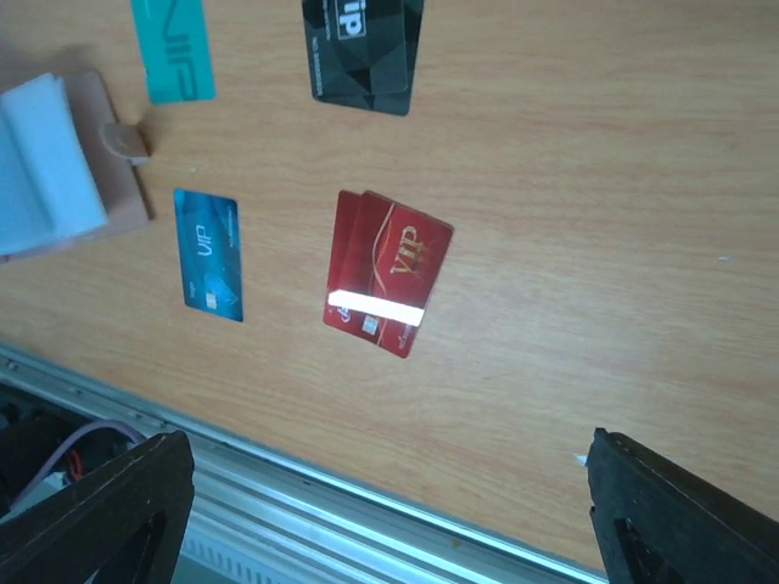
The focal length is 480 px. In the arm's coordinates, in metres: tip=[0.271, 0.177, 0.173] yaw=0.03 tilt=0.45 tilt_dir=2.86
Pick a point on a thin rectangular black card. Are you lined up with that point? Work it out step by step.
Thin rectangular black card: pixel (356, 37)
Spot straight below the gripper: (527, 264)
Error right in the image ≈ -0.090 m
Error up in the image ≈ 0.106 m
Image right, in the arm's axes = (cos(yaw), sin(yaw)) = (cos(0.03), sin(0.03)) = (1.000, 0.030)
Image up, in the arm's axes = (-sin(yaw), cos(yaw)) = (-0.030, 1.000)
Move = error right × image right + error up × image up = -0.090 × (1.000, 0.030) + 0.106 × (-0.030, 1.000) = (-0.093, 0.103) m
Goal = tip + move = (0.271, 0.177) + (-0.093, 0.103) = (0.178, 0.280) m
Length of the move = √((-0.093)² + 0.103²) = 0.139 m
Lined up (within 0.02 m)? 0.139 ≥ 0.02, so no
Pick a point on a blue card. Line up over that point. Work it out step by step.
Blue card: pixel (207, 218)
Spot straight below the gripper: (527, 264)
Error right in the image ≈ -0.203 m
Error up in the image ≈ 0.008 m
Image right, in the arm's axes = (cos(yaw), sin(yaw)) = (cos(0.03), sin(0.03)) = (1.000, 0.030)
Image up, in the arm's axes = (-sin(yaw), cos(yaw)) = (-0.030, 1.000)
Move = error right × image right + error up × image up = -0.203 × (1.000, 0.030) + 0.008 × (-0.030, 1.000) = (-0.203, 0.002) m
Goal = tip + move = (0.271, 0.177) + (-0.203, 0.002) = (0.068, 0.179) m
Length of the move = √((-0.203)² + 0.002²) = 0.203 m
Lined up before moving (within 0.02 m)? 0.203 ≥ 0.02, so no
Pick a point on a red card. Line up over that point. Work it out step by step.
Red card: pixel (391, 246)
Spot straight below the gripper: (527, 264)
Error right in the image ≈ -0.073 m
Error up in the image ≈ 0.001 m
Image right, in the arm's axes = (cos(yaw), sin(yaw)) = (cos(0.03), sin(0.03)) = (1.000, 0.030)
Image up, in the arm's axes = (-sin(yaw), cos(yaw)) = (-0.030, 1.000)
Move = error right × image right + error up × image up = -0.073 × (1.000, 0.030) + 0.001 × (-0.030, 1.000) = (-0.073, -0.001) m
Goal = tip + move = (0.271, 0.177) + (-0.073, -0.001) = (0.198, 0.176) m
Length of the move = √((-0.073)² + (-0.001)²) = 0.073 m
Lined up before moving (within 0.02 m)? 0.073 ≥ 0.02, so no
